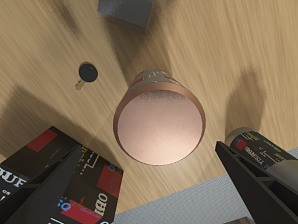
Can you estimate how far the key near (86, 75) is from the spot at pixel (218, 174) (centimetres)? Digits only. 28.8
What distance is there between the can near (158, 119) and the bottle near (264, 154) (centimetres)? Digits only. 16.7
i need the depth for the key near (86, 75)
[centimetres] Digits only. 19.7
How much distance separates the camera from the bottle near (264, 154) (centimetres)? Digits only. 17.4
